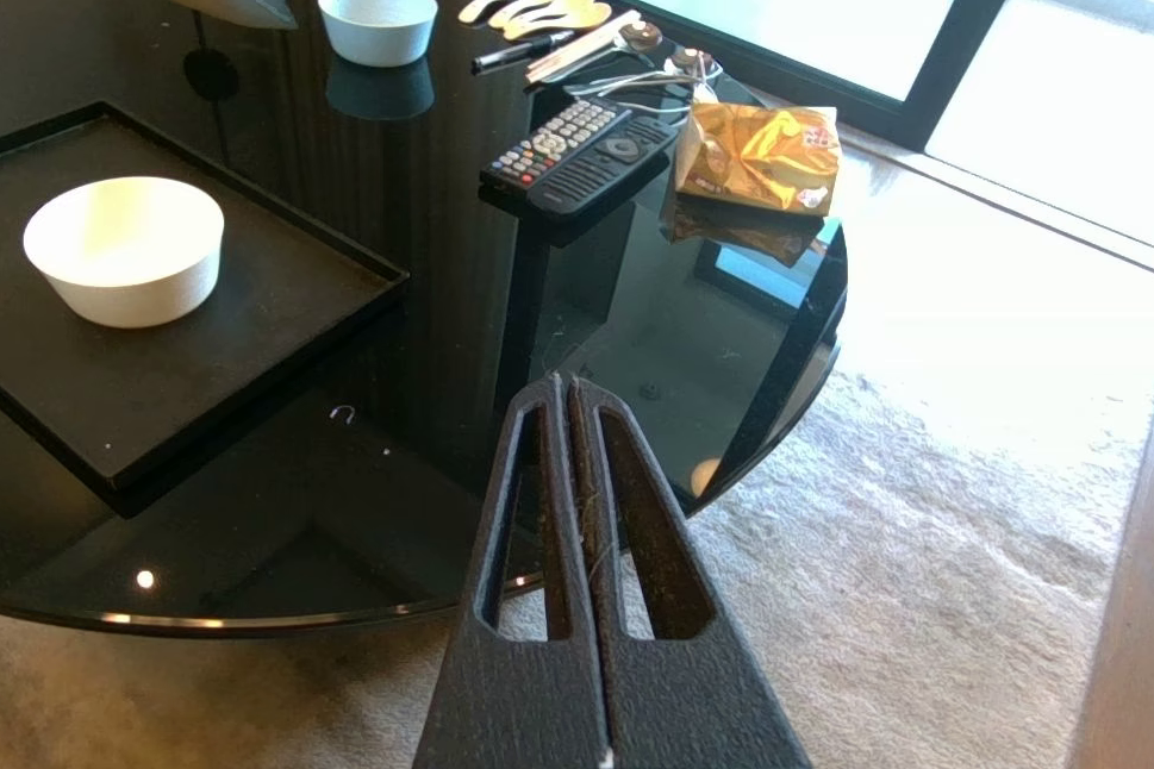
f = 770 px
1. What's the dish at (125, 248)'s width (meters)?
0.122 m
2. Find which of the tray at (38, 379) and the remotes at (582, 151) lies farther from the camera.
the remotes
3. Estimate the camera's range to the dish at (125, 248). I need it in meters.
0.554 m
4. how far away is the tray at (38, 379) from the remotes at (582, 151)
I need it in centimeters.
47.6 cm
